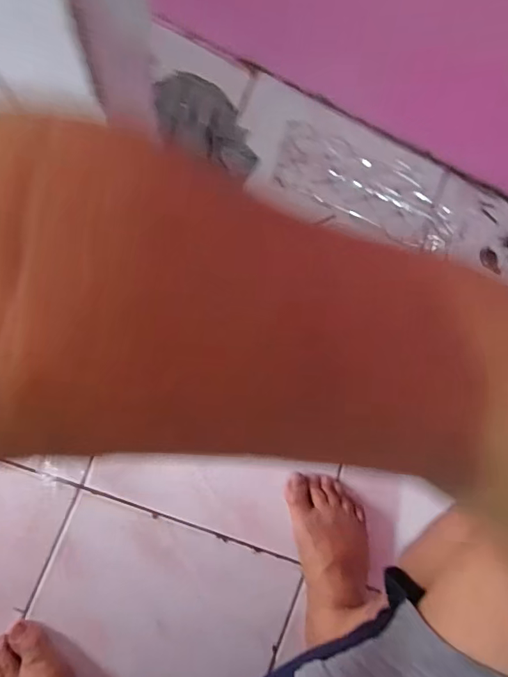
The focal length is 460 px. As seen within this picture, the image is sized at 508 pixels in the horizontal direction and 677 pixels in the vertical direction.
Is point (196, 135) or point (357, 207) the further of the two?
point (357, 207)

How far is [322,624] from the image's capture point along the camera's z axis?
20.31 inches

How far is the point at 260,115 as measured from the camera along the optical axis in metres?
0.631

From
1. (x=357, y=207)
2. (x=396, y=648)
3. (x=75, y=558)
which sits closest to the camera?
(x=396, y=648)

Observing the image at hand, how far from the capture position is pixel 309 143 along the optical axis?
0.616 meters

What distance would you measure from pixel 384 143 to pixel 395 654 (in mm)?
604

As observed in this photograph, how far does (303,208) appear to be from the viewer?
59.4 centimetres

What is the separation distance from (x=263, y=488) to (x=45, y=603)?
285 mm

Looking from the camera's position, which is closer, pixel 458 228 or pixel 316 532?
pixel 316 532

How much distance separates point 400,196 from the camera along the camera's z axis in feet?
2.077

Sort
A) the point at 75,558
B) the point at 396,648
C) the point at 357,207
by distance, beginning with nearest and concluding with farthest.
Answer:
1. the point at 396,648
2. the point at 75,558
3. the point at 357,207

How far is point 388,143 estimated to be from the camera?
0.655m

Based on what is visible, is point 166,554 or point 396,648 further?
point 166,554

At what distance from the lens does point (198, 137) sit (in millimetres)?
560

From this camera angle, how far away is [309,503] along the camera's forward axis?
0.580 meters

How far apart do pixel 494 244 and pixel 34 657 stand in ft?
2.580

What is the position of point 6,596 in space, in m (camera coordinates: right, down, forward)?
(-0.294, 0.306, 0.551)

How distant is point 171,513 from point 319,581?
19.4 cm

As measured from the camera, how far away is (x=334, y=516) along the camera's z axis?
1.873 feet

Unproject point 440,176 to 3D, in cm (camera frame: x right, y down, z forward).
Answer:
(26.5, -22.9, 65.8)

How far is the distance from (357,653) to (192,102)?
59.0 cm

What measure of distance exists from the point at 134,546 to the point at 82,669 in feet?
0.457

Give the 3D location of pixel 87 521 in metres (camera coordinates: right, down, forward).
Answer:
(-0.199, 0.220, 0.556)
